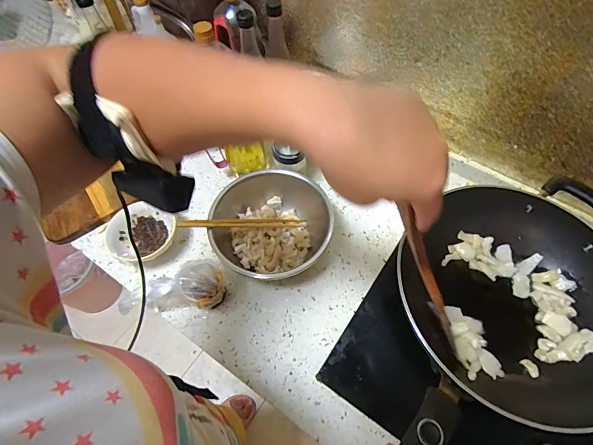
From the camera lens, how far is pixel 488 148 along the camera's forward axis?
2.177 feet

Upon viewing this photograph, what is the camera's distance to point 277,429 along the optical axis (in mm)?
1162

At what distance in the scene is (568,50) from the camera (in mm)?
479

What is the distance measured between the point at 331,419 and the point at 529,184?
585 millimetres

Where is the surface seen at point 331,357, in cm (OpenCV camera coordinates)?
(5.8, 21.8, 54.3)

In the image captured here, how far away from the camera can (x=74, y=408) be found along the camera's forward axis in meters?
0.198

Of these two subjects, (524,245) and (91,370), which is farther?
(524,245)

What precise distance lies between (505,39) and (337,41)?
1.059 ft

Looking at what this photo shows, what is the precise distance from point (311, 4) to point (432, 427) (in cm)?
75.3

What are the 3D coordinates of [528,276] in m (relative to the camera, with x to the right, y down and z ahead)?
(0.366, 0.086, 0.519)

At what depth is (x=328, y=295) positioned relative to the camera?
606 mm

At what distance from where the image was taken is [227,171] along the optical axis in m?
0.751

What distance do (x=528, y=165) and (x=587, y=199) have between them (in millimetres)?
155

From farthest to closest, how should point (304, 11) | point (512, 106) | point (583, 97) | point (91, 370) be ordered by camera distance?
point (304, 11), point (512, 106), point (583, 97), point (91, 370)

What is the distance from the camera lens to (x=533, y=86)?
53.8cm

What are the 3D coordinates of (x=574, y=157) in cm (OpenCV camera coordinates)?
(48.9, -11.4, 57.7)

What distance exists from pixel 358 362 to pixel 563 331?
29.9 cm

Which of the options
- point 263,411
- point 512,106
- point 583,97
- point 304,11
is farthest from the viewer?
point 263,411

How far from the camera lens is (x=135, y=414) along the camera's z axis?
8.77 inches

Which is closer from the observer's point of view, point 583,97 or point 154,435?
point 154,435

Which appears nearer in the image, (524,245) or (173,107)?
(173,107)

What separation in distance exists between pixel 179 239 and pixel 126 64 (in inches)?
18.99

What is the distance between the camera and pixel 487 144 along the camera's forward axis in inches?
25.94
